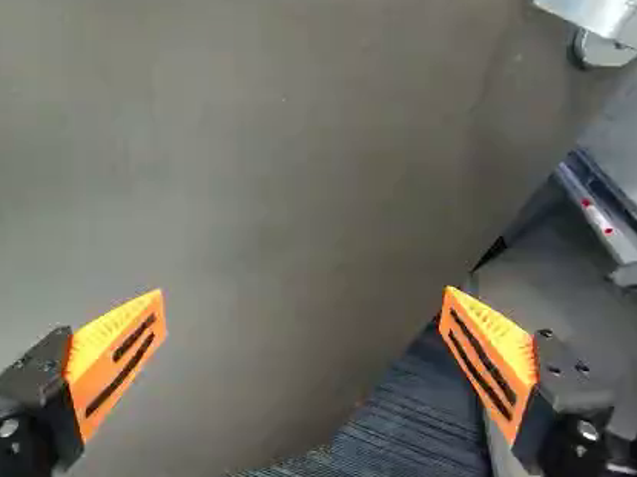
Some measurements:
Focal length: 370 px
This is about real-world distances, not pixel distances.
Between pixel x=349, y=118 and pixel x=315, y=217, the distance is 4in.
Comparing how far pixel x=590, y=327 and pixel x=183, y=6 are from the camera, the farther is pixel x=590, y=327.
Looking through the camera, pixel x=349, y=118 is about 11in away.
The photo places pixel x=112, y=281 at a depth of 12in.
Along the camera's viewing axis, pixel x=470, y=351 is 6in out.
